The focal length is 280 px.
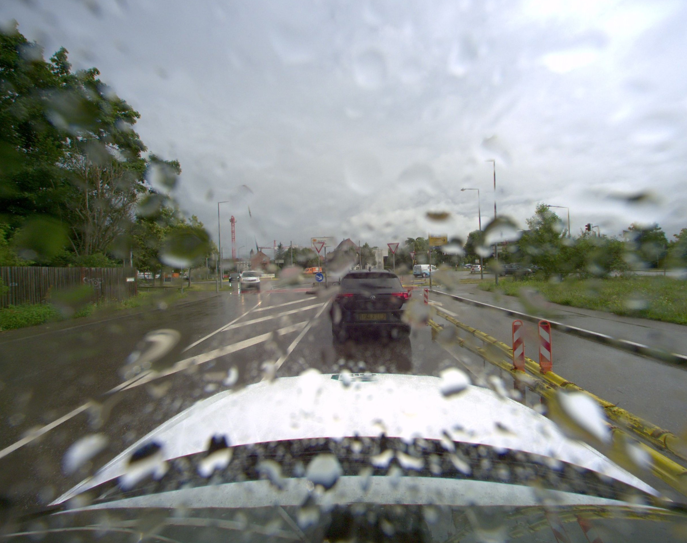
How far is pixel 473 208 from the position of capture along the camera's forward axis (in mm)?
20923

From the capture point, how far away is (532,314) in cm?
819

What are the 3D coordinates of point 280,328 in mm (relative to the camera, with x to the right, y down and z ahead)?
(-1653, 1505, 7387)

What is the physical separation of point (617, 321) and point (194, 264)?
37237mm

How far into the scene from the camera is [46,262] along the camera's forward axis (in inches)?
459

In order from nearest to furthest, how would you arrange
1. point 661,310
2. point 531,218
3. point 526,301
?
point 661,310, point 526,301, point 531,218

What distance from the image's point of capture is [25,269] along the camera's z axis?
10163 mm

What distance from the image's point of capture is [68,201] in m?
13.6

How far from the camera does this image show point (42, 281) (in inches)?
423

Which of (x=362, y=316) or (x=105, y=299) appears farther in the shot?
(x=105, y=299)

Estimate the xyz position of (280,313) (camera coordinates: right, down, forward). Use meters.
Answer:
(-2.27, 1.53, 10.15)

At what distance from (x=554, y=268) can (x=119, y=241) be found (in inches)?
1068

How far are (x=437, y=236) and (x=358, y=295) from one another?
18.1 meters

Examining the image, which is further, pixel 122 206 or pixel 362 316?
pixel 122 206

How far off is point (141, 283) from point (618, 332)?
20119 millimetres

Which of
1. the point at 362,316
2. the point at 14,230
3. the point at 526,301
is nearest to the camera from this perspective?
the point at 362,316

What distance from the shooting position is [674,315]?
637 centimetres

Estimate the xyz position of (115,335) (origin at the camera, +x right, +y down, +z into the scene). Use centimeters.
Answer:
(-1123, 312, 1396)

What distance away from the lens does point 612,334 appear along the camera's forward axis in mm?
5513

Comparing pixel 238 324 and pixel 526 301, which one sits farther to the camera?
pixel 526 301

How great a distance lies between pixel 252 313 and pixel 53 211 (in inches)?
511

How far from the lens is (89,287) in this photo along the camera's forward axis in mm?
12760

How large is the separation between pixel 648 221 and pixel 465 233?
3146 inches
